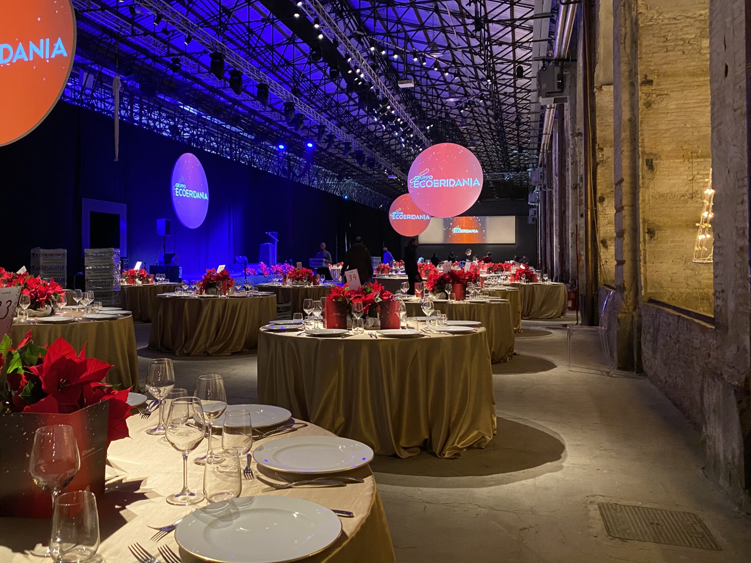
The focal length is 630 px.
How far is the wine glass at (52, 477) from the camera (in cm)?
92.9
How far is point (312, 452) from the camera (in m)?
1.380
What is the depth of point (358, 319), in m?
3.670
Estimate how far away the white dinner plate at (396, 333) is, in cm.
359.8
